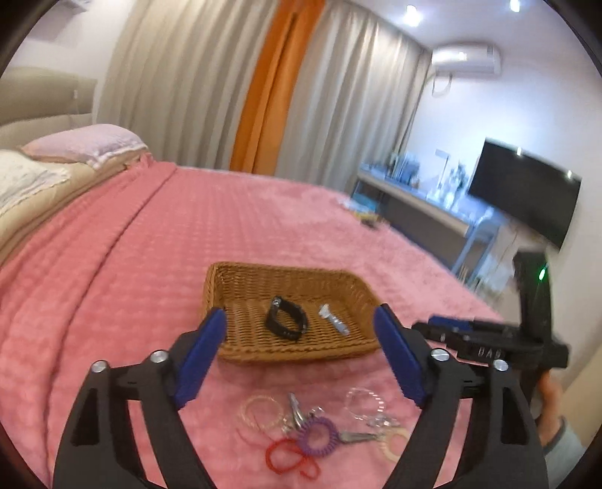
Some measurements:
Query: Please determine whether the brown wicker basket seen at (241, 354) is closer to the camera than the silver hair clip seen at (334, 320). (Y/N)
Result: Y.
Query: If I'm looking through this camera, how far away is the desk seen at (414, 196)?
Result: The depth is 159 cm.
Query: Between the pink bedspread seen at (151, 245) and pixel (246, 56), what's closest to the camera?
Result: The nearer one is the pink bedspread seen at (151, 245).
